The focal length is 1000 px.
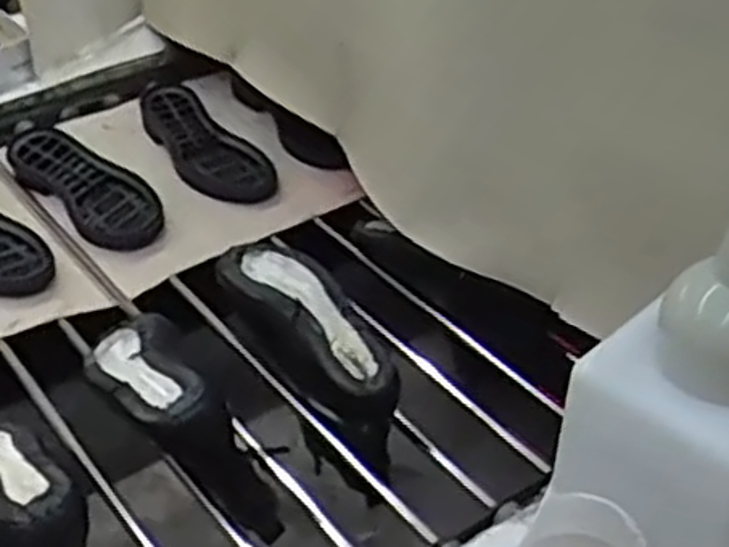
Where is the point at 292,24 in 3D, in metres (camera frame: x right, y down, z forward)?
(-0.070, -0.242, 0.978)

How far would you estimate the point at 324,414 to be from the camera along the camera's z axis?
0.84m

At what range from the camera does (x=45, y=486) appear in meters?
0.66

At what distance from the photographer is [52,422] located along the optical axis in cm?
86.2

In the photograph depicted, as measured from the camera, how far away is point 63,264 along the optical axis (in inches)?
40.48

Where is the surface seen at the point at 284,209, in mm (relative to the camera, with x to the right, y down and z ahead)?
(-87, -68, 1078)

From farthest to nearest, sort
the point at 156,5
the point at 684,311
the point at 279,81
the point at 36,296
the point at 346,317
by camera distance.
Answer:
the point at 156,5 > the point at 279,81 > the point at 36,296 > the point at 346,317 > the point at 684,311

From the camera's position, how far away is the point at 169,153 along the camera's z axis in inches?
45.07

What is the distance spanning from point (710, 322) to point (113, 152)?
766mm

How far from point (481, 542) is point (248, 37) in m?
0.63

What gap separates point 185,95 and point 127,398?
541 mm

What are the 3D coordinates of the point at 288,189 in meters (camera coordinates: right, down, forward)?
(-0.083, -0.093, 1.097)

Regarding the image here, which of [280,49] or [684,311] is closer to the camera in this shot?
[684,311]

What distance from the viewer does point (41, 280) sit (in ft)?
3.28

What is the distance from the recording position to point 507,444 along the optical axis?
824 mm

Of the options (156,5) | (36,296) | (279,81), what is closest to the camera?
(36,296)

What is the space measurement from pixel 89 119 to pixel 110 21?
16.1 cm

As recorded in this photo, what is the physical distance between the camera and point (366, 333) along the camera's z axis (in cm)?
84.3

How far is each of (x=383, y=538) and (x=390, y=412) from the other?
0.15m

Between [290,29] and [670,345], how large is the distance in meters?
0.56

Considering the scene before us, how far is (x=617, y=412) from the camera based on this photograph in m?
0.59

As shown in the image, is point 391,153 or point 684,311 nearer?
point 684,311

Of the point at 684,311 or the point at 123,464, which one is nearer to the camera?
the point at 684,311
